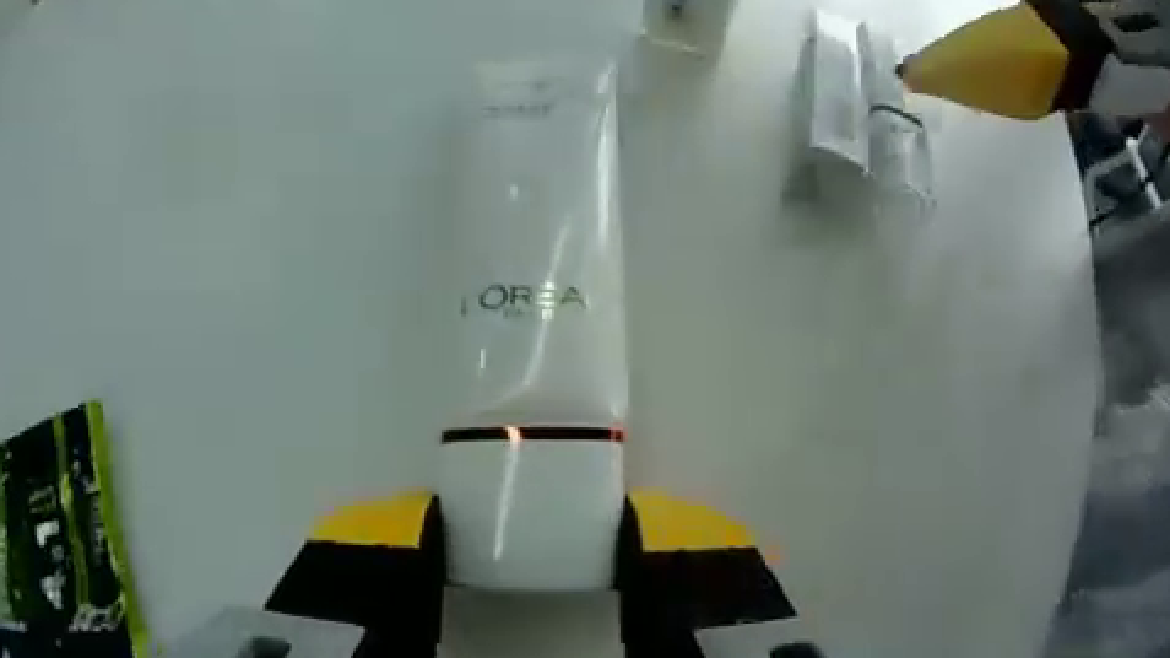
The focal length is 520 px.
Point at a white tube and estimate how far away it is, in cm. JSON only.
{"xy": [528, 455], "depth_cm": 9.9}
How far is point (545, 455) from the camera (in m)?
0.098
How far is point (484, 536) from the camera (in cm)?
9.1
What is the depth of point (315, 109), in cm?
20.4
